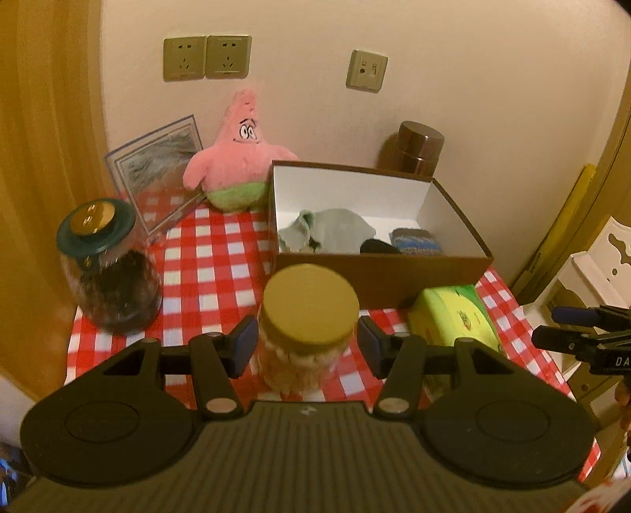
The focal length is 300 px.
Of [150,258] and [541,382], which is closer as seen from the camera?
[541,382]

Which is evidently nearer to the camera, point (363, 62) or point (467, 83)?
point (363, 62)

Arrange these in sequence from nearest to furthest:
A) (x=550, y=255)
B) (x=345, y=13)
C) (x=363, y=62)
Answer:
1. (x=345, y=13)
2. (x=363, y=62)
3. (x=550, y=255)

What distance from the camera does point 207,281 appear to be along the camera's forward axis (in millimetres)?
440

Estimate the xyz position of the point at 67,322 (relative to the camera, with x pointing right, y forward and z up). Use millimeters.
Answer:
(-353, 313, -106)

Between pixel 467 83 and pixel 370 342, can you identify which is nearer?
pixel 370 342

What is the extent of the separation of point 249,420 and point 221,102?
23.79 inches

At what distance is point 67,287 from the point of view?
12.99 inches

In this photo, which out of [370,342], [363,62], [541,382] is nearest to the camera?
[541,382]

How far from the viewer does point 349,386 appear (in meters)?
0.353

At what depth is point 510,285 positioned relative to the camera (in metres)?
1.608

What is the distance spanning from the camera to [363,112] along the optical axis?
2.053 ft

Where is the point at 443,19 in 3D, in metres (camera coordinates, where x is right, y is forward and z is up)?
(0.322, 0.483, 0.550)

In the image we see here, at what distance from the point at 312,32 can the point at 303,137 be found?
0.244 metres

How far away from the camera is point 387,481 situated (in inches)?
1.46

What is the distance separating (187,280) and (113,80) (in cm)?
43.2

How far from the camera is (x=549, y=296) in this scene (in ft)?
2.943

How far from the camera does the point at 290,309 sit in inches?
10.39

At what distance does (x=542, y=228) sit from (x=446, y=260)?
1409mm

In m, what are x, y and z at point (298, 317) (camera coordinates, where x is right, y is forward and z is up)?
(-0.009, 0.259, -0.060)

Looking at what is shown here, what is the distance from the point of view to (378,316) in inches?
17.40

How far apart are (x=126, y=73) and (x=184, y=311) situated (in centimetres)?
47.1

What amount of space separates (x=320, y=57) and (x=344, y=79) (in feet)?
0.241
